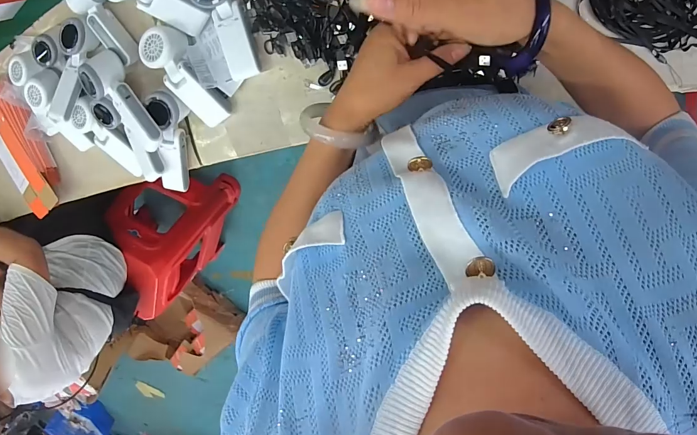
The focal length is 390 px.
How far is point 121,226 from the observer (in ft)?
3.448

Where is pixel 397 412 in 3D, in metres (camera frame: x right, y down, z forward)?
(0.025, 0.097, 0.174)

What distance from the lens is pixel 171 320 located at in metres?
1.730

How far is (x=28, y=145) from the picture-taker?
519mm

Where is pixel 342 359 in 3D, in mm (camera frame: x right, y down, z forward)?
(-3, 81, 212)

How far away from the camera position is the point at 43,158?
1.790ft

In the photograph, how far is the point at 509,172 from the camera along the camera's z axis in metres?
0.215

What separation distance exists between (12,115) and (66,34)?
0.230m

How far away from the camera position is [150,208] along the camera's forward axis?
4.802 ft

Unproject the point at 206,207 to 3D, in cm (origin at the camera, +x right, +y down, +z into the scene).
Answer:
(-46.6, -3.0, 121.7)

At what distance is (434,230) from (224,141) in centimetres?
41.7

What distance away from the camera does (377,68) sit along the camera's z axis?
1.014 feet

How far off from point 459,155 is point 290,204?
17.6 cm

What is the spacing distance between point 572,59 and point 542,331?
0.185 meters

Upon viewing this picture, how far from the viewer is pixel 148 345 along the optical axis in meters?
1.859

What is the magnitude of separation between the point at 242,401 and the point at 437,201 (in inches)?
7.18

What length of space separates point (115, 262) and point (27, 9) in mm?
707

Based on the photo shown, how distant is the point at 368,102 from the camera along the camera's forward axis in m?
0.320
